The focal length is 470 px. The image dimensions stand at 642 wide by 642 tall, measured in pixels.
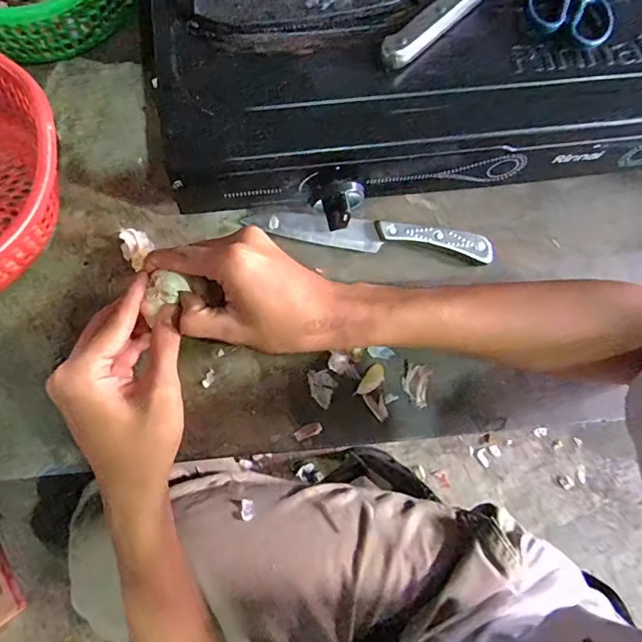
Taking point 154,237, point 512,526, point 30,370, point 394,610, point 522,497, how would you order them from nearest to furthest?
1. point 30,370
2. point 154,237
3. point 394,610
4. point 512,526
5. point 522,497

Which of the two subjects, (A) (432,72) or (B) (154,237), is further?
(B) (154,237)

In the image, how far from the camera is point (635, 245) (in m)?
0.432

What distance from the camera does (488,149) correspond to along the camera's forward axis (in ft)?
1.147

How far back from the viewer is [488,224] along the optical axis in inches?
16.45

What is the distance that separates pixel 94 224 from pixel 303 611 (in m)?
0.382

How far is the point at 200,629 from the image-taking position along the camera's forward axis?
0.319 meters

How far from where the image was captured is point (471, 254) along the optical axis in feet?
1.297

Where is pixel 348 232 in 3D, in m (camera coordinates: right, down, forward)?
(0.021, -0.076, 0.390)

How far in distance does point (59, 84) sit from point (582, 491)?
1.295m

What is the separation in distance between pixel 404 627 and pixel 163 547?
0.906 feet

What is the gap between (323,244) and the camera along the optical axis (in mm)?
392

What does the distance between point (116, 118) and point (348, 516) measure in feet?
1.435

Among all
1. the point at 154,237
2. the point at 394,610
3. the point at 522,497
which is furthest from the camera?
the point at 522,497

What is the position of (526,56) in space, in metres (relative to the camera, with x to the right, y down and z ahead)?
(0.157, -0.204, 0.351)

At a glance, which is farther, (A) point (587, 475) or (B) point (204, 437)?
(A) point (587, 475)

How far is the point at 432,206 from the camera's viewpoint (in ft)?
1.366

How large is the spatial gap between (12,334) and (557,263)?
17.95 inches

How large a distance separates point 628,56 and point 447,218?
181 millimetres

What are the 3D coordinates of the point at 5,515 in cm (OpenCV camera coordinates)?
(-68.2, 41.2, 99.9)

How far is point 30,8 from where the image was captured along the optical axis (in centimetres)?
33.3

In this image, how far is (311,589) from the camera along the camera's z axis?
0.441 meters
